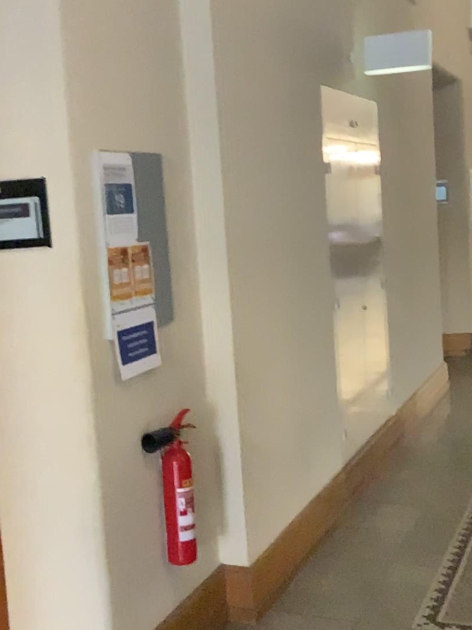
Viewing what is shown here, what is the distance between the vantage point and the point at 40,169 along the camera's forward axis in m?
2.74

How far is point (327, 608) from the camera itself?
3.69m

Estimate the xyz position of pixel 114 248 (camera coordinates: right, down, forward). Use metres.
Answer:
(-0.40, -0.22, 2.99)

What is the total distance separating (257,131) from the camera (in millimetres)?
3937

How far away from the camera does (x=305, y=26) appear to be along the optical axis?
456 centimetres

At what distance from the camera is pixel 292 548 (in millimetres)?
4121

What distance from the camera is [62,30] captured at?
2687mm

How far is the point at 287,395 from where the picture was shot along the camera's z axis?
4.18 m

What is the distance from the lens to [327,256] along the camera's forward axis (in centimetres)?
491

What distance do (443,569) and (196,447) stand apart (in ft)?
4.07

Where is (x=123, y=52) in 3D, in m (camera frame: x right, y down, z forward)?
(-0.38, -0.88, 3.09)

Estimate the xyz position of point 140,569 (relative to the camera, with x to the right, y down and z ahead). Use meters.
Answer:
(-0.33, 0.87, 3.13)

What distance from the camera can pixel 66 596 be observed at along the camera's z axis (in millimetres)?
2882

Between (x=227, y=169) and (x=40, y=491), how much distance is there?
4.89 feet
